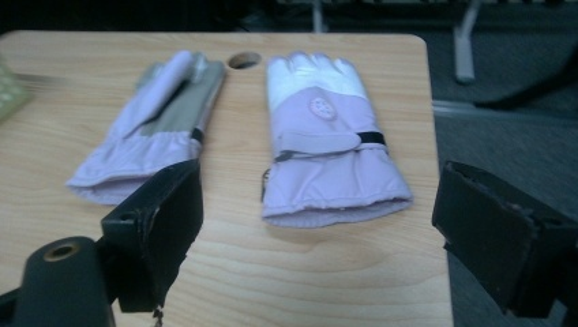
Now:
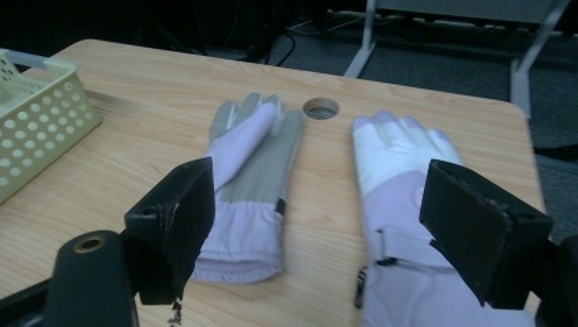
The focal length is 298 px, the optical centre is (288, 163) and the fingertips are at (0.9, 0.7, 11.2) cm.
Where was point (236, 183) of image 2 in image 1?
[156, 121]
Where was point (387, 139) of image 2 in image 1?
[294, 68]
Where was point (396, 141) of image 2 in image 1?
[300, 67]
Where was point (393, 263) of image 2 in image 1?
[289, 158]
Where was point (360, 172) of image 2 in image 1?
[269, 96]
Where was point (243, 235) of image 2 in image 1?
[156, 155]
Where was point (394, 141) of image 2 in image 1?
[299, 67]
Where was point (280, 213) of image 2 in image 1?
[196, 140]
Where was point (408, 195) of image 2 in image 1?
[306, 105]
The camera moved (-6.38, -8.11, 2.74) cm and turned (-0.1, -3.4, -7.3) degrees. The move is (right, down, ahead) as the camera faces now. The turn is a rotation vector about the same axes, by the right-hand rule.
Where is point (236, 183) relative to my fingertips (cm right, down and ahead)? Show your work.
Same point in image 1: (156, 121)
Lens distortion: small
Corrected for the turn = (156, 121) rotated by (0.1, 3.4, 7.3) degrees = (183, 107)
Shift in y = 107 - 183 = -76 px
Pixels from centre = 107 - 163 = -56 px
Depth = (focal length * move down - pixels from centre * move ahead) / shift = (298 * (-8.11) - (-56) * 2.74) / (-76) = (-2416.78 - (-153.44)) / (-76) = -2263.34 / (-76) = 29.8 cm
Right of the camera = (x - centre x) * depth / focal length = (236 - 288) * 29.8 / 298 = -5.2 cm
Down from the camera = (y - centre y) * depth / focal length = (183 - 163) * 29.8 / 298 = 2.0 cm
From the fingertips = (right, down, depth) - fingertips = (-5.2, 2.0, 29.8) - (0.9, 0.7, 11.2) = (-6.1, 1.3, 18.6) cm
Between the fingers? no
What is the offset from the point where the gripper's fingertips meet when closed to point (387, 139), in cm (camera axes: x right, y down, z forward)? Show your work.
Same point in image 1: (294, 68)
Lens distortion: small
Corrected for the turn = (294, 68) rotated by (0.1, 3.4, 7.3) degrees = (324, 70)
Shift in y = 70 - 139 = -69 px
Pixels from centre = 70 - 163 = -93 px
Depth = (focal length * move down - pixels from centre * move ahead) / shift = (298 * (-8.11) - (-93) * 2.74) / (-69) = (-2416.78 - (-254.82)) / (-69) = -2161.96 / (-69) = 31.3 cm
Right of the camera = (x - centre x) * depth / focal length = (387 - 288) * 31.3 / 298 = 10.4 cm
Down from the camera = (y - centre y) * depth / focal length = (139 - 163) * 31.3 / 298 = -2.5 cm
From the fingertips = (right, down, depth) - fingertips = (10.4, -2.5, 31.3) - (0.9, 0.7, 11.2) = (9.5, -3.2, 20.1) cm
Between the fingers? no
